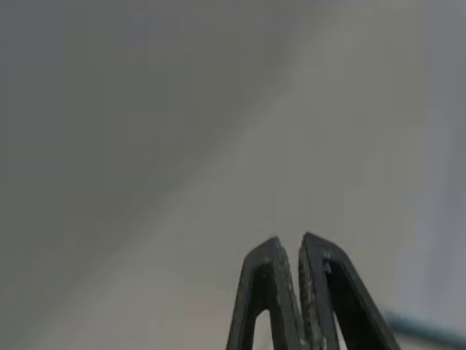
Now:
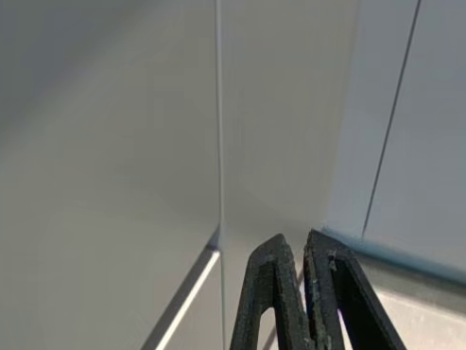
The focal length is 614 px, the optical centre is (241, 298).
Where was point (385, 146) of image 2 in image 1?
[445, 229]
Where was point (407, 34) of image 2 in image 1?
[463, 124]
